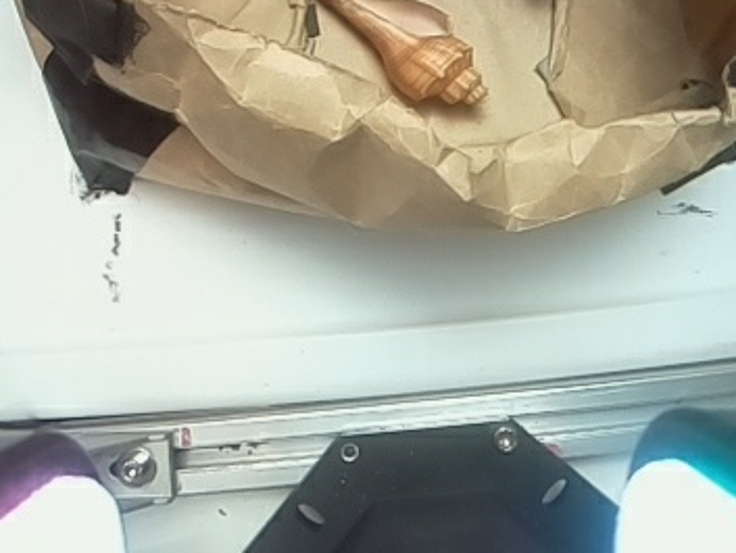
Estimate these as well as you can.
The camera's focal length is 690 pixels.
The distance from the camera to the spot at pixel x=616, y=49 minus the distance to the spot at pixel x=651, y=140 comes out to 9.8 cm.
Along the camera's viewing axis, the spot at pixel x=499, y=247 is 29.1 cm out.
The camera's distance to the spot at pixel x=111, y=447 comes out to 29.2 cm.
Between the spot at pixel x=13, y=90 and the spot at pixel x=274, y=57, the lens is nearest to the spot at pixel x=274, y=57.
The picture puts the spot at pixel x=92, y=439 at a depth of 29.1 cm.
